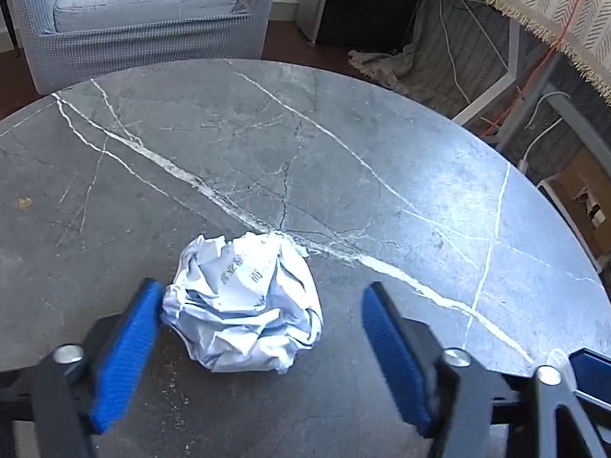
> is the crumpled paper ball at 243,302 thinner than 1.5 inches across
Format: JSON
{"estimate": false}
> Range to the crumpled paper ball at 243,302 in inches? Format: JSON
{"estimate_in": 4.2}
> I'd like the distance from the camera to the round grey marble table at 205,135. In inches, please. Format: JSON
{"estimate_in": 7.8}
